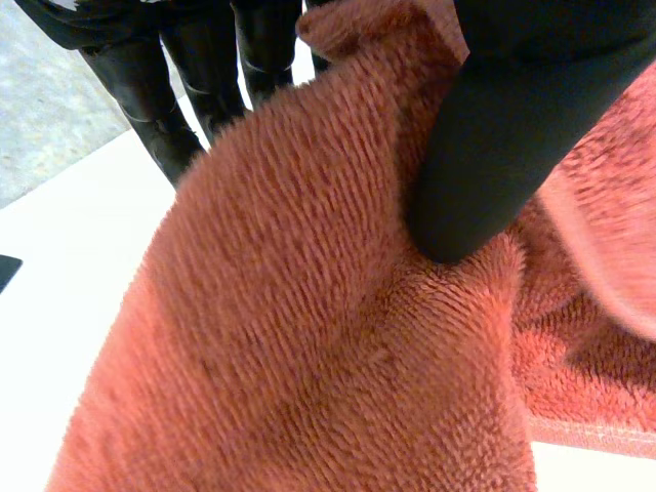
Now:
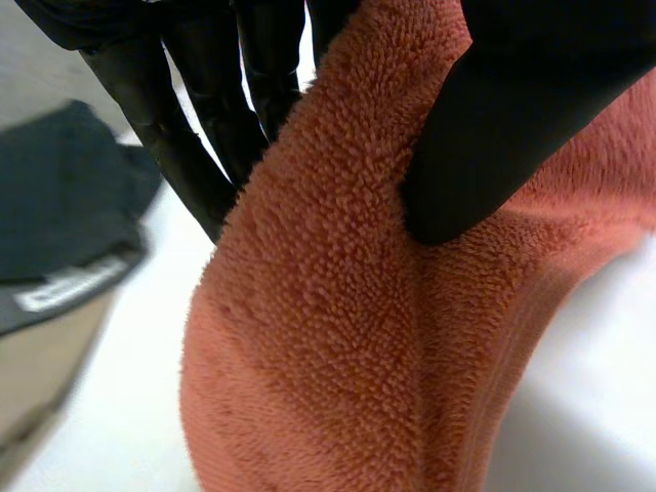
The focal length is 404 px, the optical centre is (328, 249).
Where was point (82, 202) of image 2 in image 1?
out of view
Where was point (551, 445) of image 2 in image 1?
out of view
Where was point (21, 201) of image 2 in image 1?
out of view
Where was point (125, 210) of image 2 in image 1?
out of view
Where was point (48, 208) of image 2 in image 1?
out of view
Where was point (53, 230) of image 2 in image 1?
out of view
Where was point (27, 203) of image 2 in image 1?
out of view
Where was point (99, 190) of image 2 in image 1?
out of view
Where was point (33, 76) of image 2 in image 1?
out of view
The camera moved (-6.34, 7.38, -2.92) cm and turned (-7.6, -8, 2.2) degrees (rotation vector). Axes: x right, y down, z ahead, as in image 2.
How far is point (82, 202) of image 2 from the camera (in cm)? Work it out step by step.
Same point in image 1: out of view, so can't triangulate
Depth ≈ 33.4 cm
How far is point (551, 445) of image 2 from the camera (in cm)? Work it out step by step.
Same point in image 1: out of view, so can't triangulate
Depth ≈ 18.0 cm
